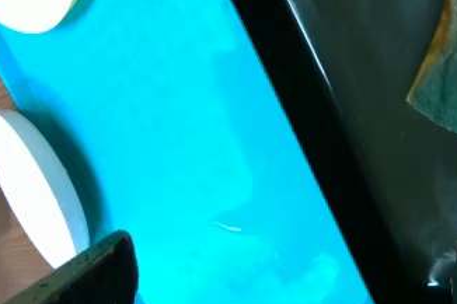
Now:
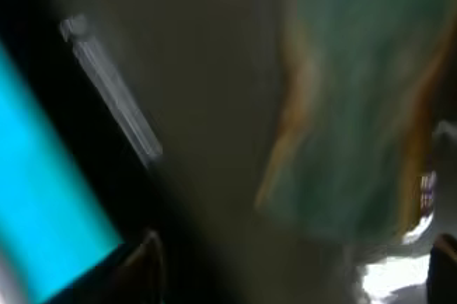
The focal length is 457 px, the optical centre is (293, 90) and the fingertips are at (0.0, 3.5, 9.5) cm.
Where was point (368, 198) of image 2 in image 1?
out of view
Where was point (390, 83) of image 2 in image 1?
out of view
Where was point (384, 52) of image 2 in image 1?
out of view
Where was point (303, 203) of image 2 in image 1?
[440, 105]
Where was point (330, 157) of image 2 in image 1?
out of view
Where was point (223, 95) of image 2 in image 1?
[386, 17]
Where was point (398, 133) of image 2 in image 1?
out of view
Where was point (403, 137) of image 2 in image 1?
out of view
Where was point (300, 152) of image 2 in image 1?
[446, 63]
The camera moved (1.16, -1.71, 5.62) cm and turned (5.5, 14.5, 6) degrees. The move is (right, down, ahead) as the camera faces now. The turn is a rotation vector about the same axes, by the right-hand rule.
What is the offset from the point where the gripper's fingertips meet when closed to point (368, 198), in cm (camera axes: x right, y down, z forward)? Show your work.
In image 1: out of view, so can't triangulate
Estimated depth ≈ 14.9 cm
Right of the camera = (x - centre x) × depth / focal length = (368 - 293) × 14.9 / 457 = 2.4 cm
Down from the camera = (y - centre y) × depth / focal length = (198 - 90) × 14.9 / 457 = 3.5 cm
Offset = (right, down, depth) - fingertips = (2.4, 3.5, 14.9) - (0.0, 3.5, 9.5) = (2.4, 0.0, 5.4) cm
Is that point where the fingertips would close? no
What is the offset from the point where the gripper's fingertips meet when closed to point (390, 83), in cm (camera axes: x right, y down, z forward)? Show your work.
In image 1: out of view, so can't triangulate
Estimated depth ≈ 13.9 cm
Right of the camera = (x - centre x) × depth / focal length = (390 - 293) × 13.9 / 457 = 3.0 cm
Down from the camera = (y - centre y) × depth / focal length = (83 - 90) × 13.9 / 457 = -0.2 cm
Offset = (right, down, depth) - fingertips = (3.0, -0.2, 13.9) - (0.0, 3.5, 9.5) = (3.0, -3.7, 4.4) cm
Is that point where the fingertips would close? no
